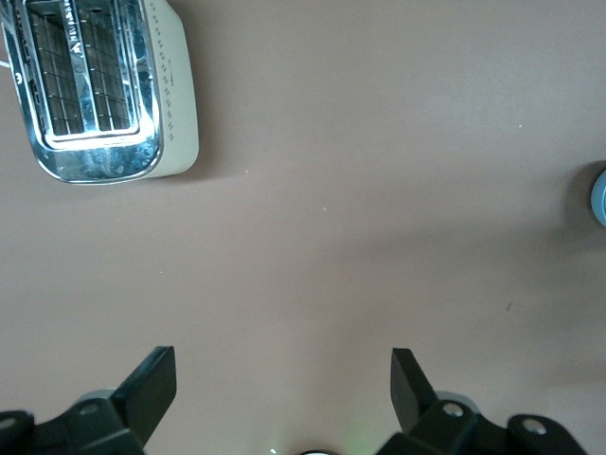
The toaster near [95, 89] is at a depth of 41.0 centimetres.
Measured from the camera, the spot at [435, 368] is 66.8 centimetres away.
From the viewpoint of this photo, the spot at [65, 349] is 64.7 centimetres away.
